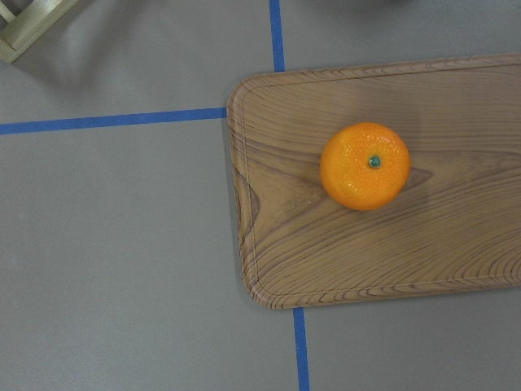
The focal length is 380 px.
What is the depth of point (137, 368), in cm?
35.7
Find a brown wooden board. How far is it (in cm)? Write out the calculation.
Pixel: (456, 236)
Edges: (372, 66), (390, 298)
Span in pixels = √((390 - 372)² + (298 - 66)²) = 233 px
Physical span ≈ 21.8 cm
Depth = focal length · physical span / span in pixels = 380 · 21.8 / 233 = 35.6 cm
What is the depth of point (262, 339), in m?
0.36
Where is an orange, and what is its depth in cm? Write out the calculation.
Pixel: (365, 167)
Edges: (337, 202), (391, 130)
Span in pixels = √((391 - 337)² + (202 - 130)²) = 90 px
Physical span ≈ 7.3 cm
Depth = focal length · physical span / span in pixels = 380 · 7.3 / 90 = 30.8 cm
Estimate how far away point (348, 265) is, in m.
0.35
